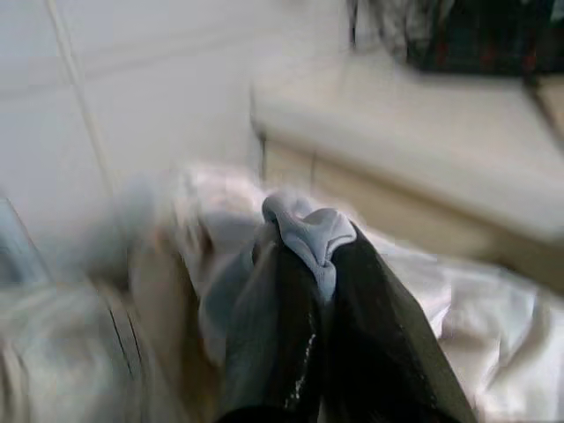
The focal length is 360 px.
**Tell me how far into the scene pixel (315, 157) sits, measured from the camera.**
35.6 centimetres.

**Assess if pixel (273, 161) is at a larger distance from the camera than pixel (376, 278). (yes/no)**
Yes.

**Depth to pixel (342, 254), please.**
7.1 centimetres.

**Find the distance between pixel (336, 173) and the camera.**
35.3 centimetres.

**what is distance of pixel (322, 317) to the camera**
6.4 centimetres.

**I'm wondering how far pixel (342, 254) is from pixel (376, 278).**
0.9 centimetres.

